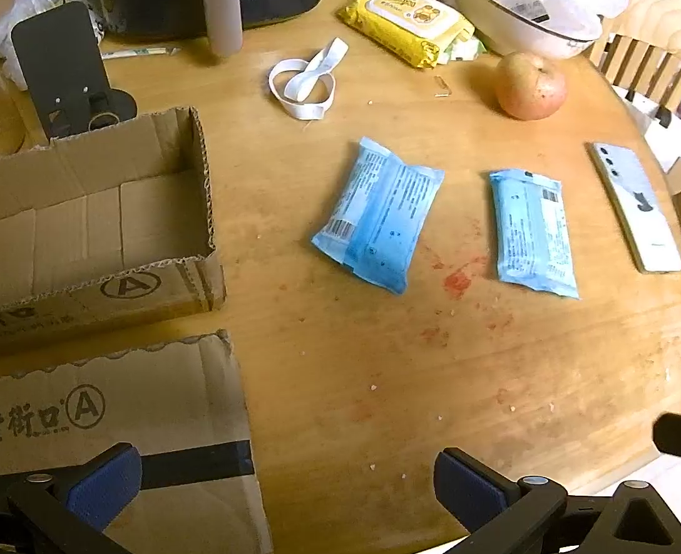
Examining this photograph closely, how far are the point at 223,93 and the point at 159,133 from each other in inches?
4.81

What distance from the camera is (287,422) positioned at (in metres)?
0.301

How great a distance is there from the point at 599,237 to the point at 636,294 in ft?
0.217

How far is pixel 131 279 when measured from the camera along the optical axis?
25.2 cm

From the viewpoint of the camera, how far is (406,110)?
439mm

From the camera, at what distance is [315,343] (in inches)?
12.88

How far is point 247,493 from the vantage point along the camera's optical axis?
201 millimetres

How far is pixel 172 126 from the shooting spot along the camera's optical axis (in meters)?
0.321

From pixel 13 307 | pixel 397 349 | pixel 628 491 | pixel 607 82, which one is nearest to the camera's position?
pixel 628 491

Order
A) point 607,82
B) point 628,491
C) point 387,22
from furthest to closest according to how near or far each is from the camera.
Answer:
point 607,82, point 387,22, point 628,491

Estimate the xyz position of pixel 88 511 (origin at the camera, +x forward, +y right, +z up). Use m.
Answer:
(0.088, -0.059, -0.055)

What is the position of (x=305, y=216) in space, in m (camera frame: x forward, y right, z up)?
(0.371, -0.028, 0.049)

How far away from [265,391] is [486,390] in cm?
16.4

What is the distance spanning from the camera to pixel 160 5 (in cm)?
39.7

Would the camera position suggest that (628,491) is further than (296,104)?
No

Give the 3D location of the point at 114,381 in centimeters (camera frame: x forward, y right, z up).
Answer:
(21.3, -11.5, -5.1)

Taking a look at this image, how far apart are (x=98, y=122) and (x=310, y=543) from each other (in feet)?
1.209

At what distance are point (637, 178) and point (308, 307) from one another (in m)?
0.408

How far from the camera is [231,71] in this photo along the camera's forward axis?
0.436 m

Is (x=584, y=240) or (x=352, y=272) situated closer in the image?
(x=352, y=272)

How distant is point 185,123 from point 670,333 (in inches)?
18.86

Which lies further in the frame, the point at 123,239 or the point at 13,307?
the point at 123,239

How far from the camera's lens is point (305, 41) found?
47.1cm
